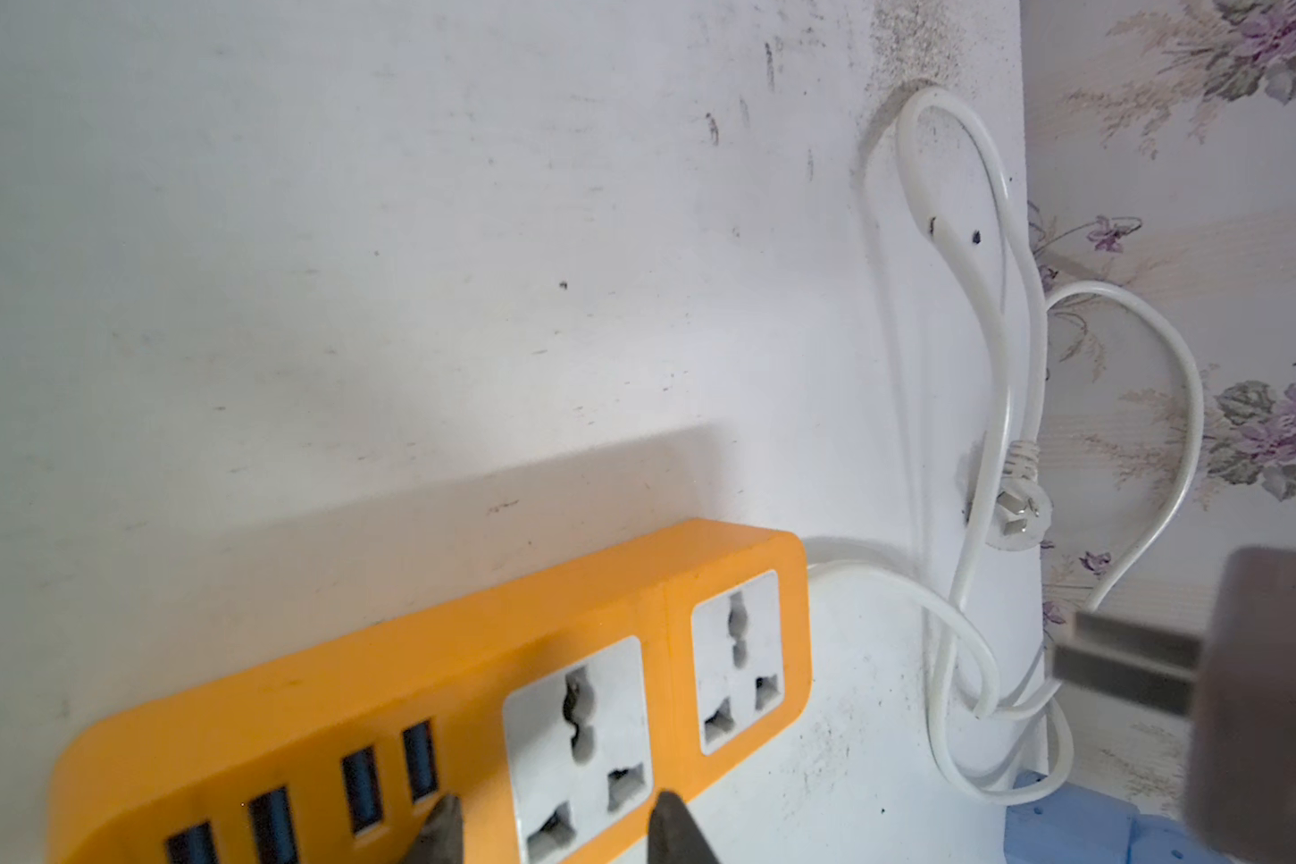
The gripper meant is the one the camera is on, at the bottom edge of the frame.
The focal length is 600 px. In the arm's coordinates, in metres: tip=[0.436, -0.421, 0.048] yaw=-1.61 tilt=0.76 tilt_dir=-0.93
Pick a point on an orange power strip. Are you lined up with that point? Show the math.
Orange power strip: pixel (596, 683)
Spot straight below the gripper: (521, 793)
Offset right in the picture: about 0.017 m
Offset up in the picture: about 0.015 m
Picture right, in the arm's axes = (cos(yaw), sin(yaw)) = (cos(-1.61), sin(-1.61)) = (-0.039, -0.999)
Picture up, in the arm's axes = (-sin(yaw), cos(yaw)) = (0.999, -0.039)
Move = offset right * picture right + offset up * picture up = 0.017 * (-0.039, -0.999) + 0.015 * (0.999, -0.039) = (0.014, -0.018) m
Target = tip + move = (0.436, -0.421) + (0.014, -0.018) = (0.450, -0.439) m
Length of the move = sqrt(0.014^2 + (-0.018)^2) = 0.023 m
Lined up (within 0.02 m)? 0.023 >= 0.02, so no
